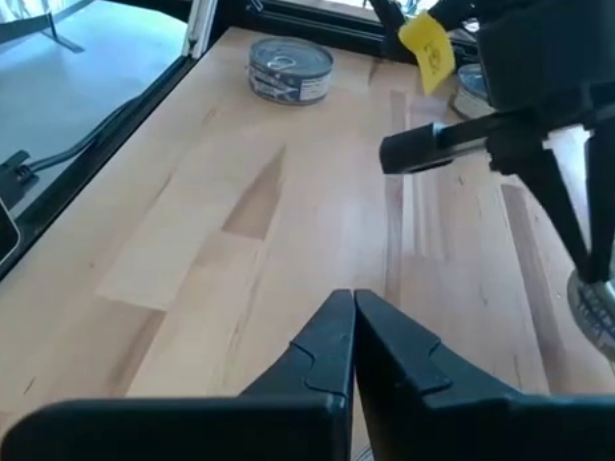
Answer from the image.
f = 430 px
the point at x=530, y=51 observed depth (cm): 17.9
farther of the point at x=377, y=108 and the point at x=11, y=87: point at x=11, y=87
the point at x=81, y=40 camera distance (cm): 229.1
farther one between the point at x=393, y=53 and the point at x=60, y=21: point at x=60, y=21
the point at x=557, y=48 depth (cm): 17.2
